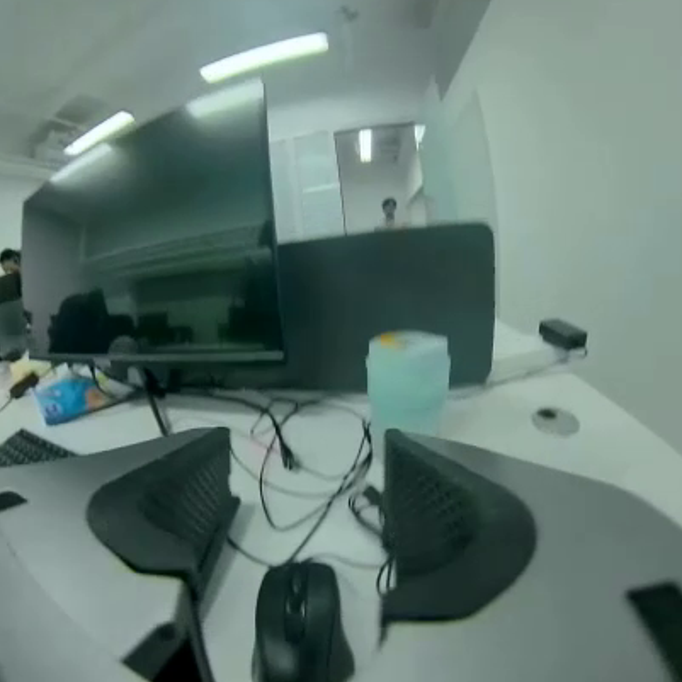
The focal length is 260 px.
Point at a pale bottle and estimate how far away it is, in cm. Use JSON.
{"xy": [409, 376], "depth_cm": 23.9}
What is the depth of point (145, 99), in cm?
307.1
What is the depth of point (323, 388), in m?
0.45
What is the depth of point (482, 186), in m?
1.91
